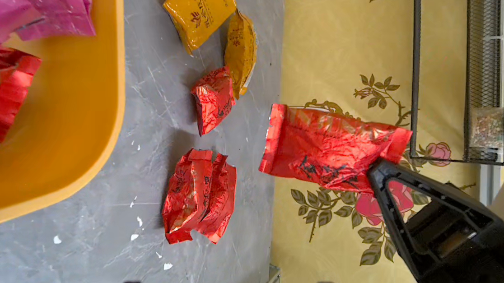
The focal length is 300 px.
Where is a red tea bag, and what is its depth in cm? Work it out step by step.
Pixel: (325, 148)
Edge pixels: (327, 188), (342, 115)
Size in the image = sqrt((342 - 327)^2 + (188 - 115)^2) = 75 px
Physical size ≈ 5.1 cm
Depth = focal length * physical size / size in the image = 300 * 5.1 / 75 = 20.4 cm
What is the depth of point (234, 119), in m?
0.485
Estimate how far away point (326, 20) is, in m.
0.742
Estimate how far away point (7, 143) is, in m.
0.173
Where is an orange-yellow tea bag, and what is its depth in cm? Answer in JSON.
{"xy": [201, 3], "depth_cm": 32.6}
